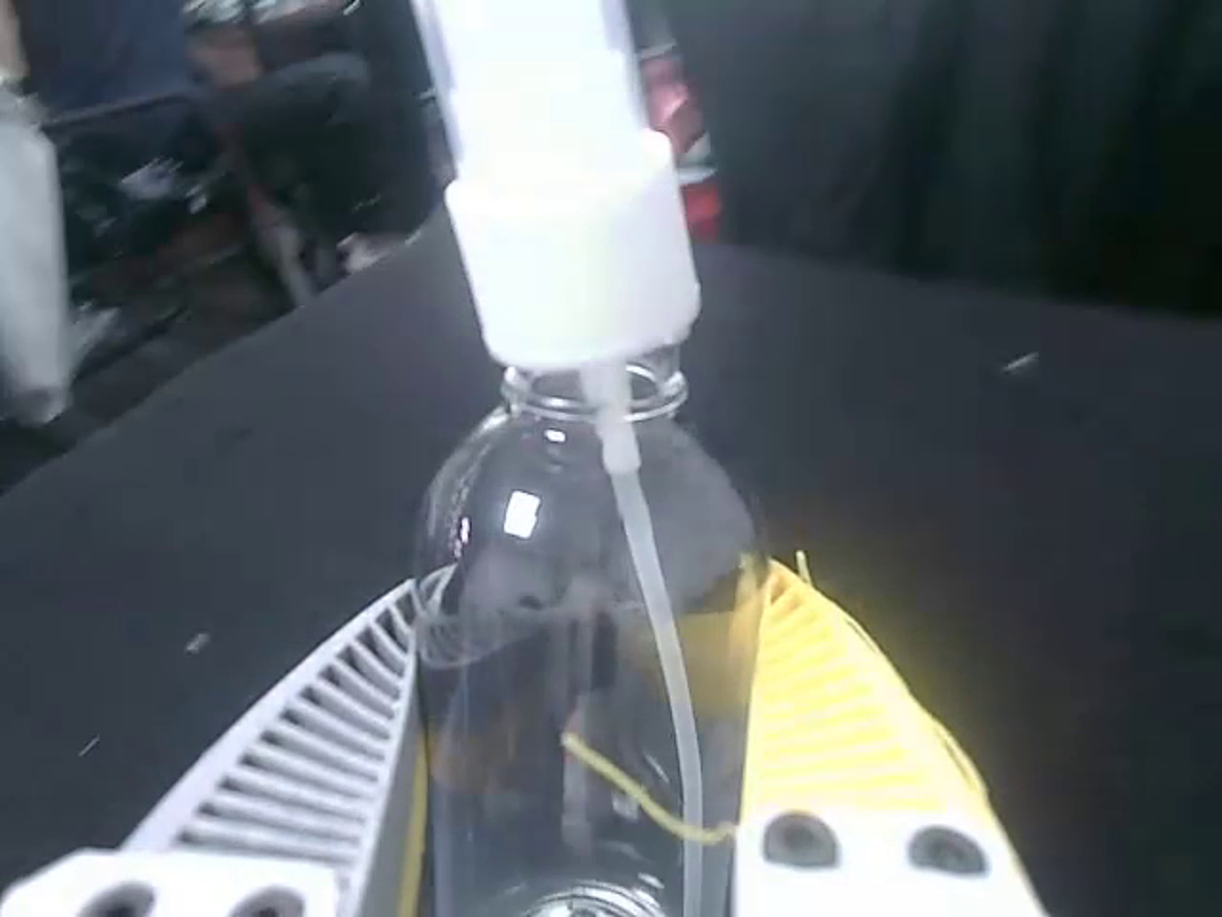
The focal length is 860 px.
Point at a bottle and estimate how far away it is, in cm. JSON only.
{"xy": [537, 640], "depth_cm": 9.6}
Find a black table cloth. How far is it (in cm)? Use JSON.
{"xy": [990, 469], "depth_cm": 32.5}
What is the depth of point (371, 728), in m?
0.094
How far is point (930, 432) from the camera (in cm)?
34.7
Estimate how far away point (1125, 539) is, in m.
0.288
